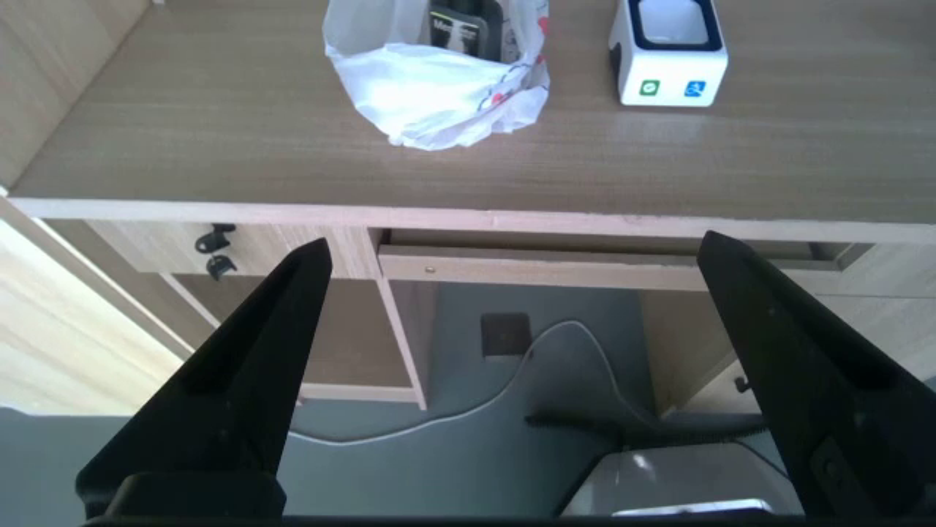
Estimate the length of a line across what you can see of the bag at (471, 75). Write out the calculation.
Actual span ≈ 20.1 cm
Edges: (340, 75), (547, 75)
Span in the image = 547 - 340 = 207 px
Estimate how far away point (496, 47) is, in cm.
44.4
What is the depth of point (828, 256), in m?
0.52
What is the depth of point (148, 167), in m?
0.45
